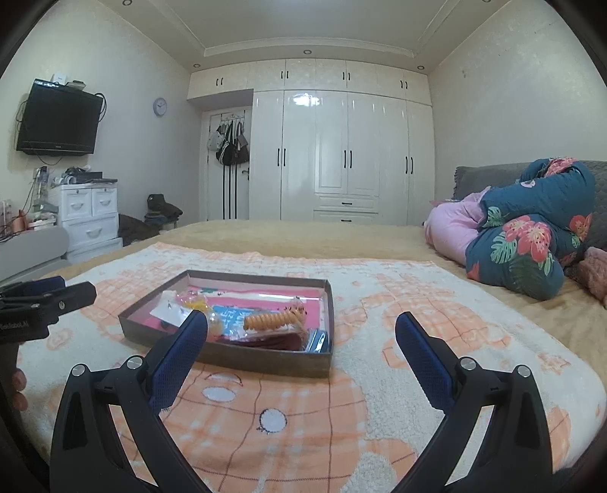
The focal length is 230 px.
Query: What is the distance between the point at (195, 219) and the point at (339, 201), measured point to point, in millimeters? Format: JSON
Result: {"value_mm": 2148}
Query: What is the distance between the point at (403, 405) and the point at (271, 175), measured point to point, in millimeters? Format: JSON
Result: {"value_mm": 2767}
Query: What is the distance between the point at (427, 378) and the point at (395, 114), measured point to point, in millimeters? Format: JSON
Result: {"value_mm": 3153}
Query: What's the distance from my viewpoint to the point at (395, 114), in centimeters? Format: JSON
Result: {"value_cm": 242.5}
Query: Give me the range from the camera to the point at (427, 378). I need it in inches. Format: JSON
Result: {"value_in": 2.7}
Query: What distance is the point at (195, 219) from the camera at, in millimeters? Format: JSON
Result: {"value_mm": 3282}
